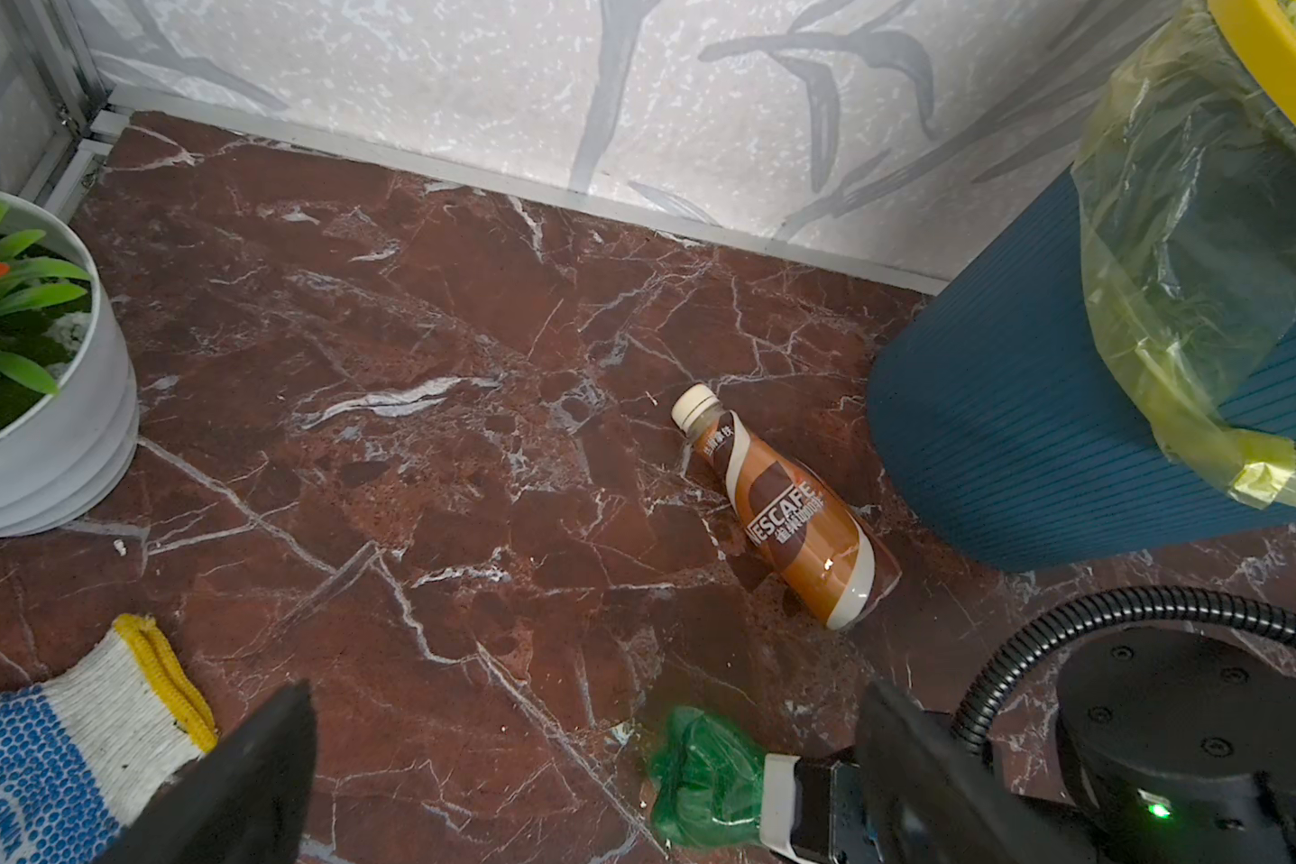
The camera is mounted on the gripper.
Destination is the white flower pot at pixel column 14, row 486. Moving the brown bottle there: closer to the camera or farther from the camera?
Closer
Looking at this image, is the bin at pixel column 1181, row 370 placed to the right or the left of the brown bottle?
Right
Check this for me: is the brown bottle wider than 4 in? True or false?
False
